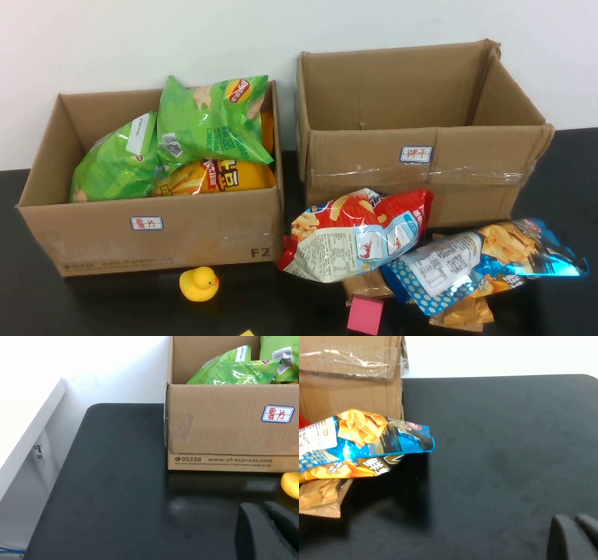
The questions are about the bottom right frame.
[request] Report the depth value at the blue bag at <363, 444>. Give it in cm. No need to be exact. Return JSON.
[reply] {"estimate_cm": 36}
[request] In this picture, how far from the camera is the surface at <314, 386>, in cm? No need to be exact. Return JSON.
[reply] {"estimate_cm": 41}
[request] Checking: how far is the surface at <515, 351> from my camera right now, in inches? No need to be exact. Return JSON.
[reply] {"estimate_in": 25}
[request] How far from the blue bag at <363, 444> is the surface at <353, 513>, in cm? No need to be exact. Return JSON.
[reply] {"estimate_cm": 8}
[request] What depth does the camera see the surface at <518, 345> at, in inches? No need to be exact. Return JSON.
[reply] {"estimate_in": 24}
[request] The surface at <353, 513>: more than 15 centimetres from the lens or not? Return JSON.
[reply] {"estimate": true}
